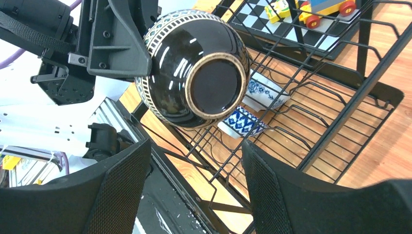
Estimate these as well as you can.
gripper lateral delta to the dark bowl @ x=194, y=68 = 0.1 centimetres to the left.
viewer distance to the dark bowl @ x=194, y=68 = 15.2 centimetres.
